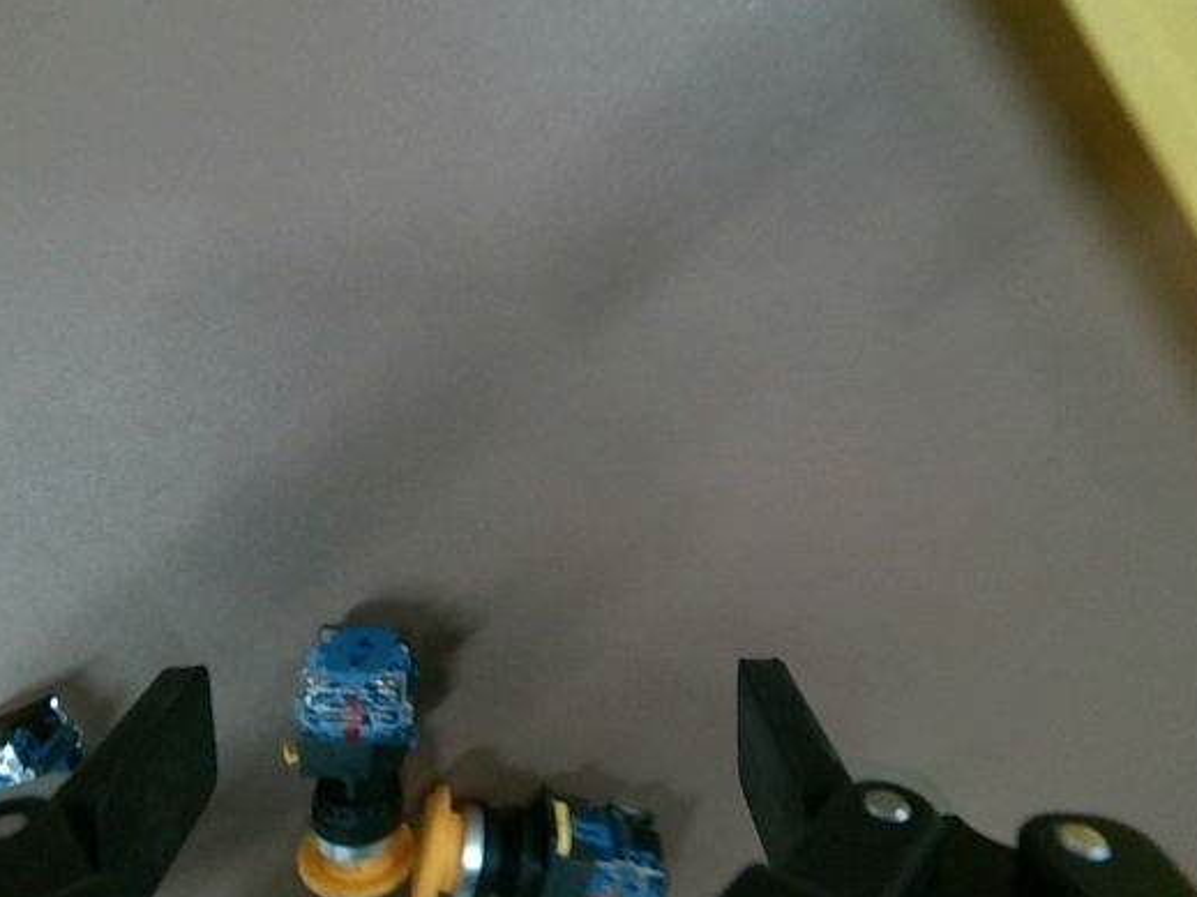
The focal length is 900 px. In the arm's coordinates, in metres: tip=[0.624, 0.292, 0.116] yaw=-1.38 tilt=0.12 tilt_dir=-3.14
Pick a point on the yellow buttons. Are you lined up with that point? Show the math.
Yellow buttons: at (439, 856)
Where the gripper would land: (505, 455)
Error right in the picture ≈ -0.023 m
Error up in the picture ≈ -0.124 m
Picture right, in the arm's axes = (cos(yaw), sin(yaw)) = (cos(-1.38), sin(-1.38)) = (0.190, -0.982)
Picture up, in the arm's axes = (-sin(yaw), cos(yaw)) = (0.982, 0.190)
Move = error right × picture right + error up × picture up = -0.023 × (0.190, -0.982) + (-0.124) × (0.982, 0.190) = (-0.126, -0.001) m
Goal = tip + move = (0.624, 0.292) + (-0.126, -0.001) = (0.498, 0.291) m
Length of the move = √((-0.126)² + (-0.001)²) = 0.126 m
Lined up (within 0.02 m)? 0.126 ≥ 0.02, so no
